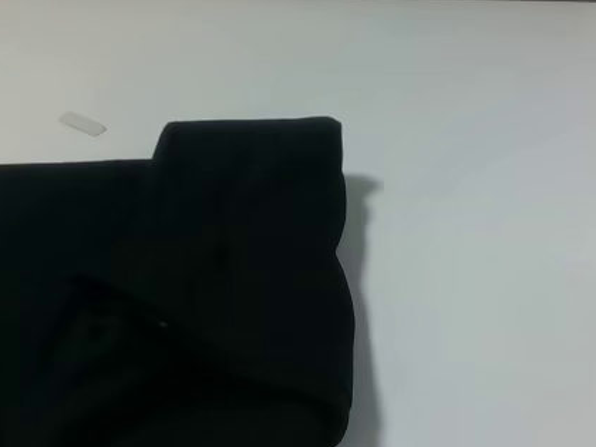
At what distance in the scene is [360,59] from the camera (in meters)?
0.64

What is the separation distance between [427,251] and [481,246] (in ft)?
0.11

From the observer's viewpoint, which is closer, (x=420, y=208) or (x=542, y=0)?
(x=420, y=208)

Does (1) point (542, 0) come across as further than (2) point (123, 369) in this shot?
Yes

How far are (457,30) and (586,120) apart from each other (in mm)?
129

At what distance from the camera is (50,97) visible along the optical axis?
0.59 metres

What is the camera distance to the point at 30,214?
0.50 meters

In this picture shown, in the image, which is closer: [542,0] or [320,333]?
[320,333]

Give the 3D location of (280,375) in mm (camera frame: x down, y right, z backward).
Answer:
(70, -8, -400)

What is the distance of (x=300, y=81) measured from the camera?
0.62m

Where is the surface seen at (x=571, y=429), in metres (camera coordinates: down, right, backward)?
(0.102, 0.135, -0.430)

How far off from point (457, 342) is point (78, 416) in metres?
0.20

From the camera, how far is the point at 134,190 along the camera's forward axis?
522mm

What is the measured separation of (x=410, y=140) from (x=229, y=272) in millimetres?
193

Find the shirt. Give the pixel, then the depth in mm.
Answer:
(124, 306), 440 mm

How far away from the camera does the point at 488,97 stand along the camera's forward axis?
614 mm

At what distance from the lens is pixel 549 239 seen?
519 millimetres

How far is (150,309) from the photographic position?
441 millimetres
